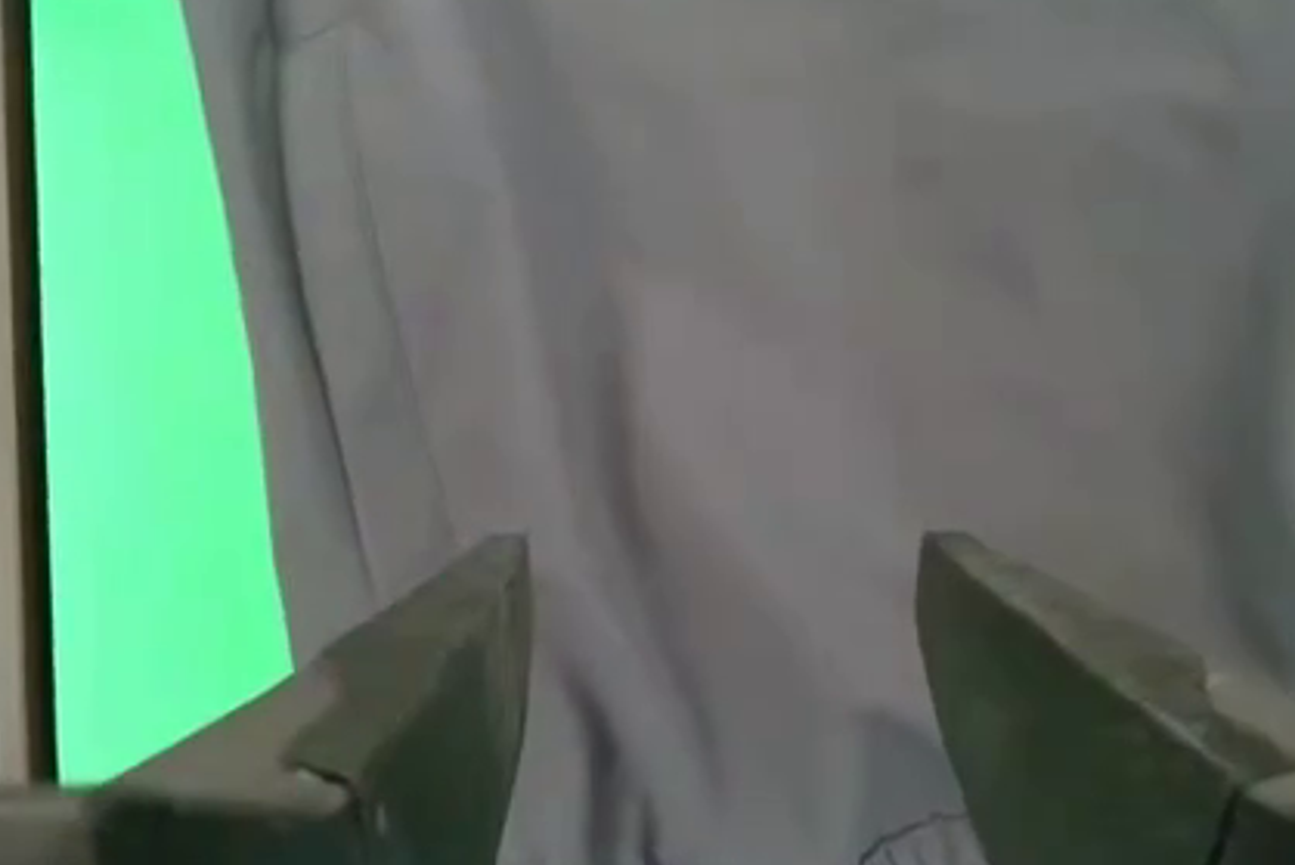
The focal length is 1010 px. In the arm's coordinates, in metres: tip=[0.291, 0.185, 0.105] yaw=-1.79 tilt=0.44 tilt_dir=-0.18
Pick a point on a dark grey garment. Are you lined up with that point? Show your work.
Dark grey garment: at (847, 199)
Spot straight below the gripper: (701, 540)
Error right in the picture ≈ 0.034 m
Error up in the picture ≈ 0.077 m
Picture right, in the arm's axes = (cos(yaw), sin(yaw)) = (cos(-1.79), sin(-1.79)) = (-0.217, -0.976)
Picture up, in the arm's axes = (-sin(yaw), cos(yaw)) = (0.976, -0.217)
Move = error right × picture right + error up × picture up = 0.034 × (-0.217, -0.976) + 0.077 × (0.976, -0.217) = (0.068, -0.050) m
New position = tip + move = (0.291, 0.185) + (0.068, -0.050) = (0.359, 0.135) m
Length of the move = √(0.068² + (-0.050)²) = 0.084 m
Lined up (within 0.02 m)? 0.084 ≥ 0.02, so no
